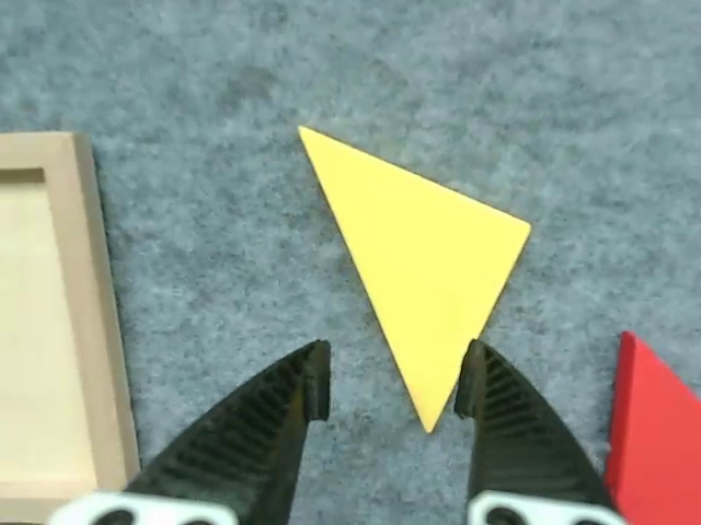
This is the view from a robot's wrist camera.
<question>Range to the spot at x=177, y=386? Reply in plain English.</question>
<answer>Close to 15.4 cm.</answer>
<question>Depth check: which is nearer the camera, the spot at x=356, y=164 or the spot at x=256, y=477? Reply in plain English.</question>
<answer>The nearer one is the spot at x=256, y=477.</answer>
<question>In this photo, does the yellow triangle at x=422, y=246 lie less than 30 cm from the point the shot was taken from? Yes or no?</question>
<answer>yes</answer>
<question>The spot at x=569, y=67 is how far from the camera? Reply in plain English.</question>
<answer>Approximately 13.3 cm.</answer>
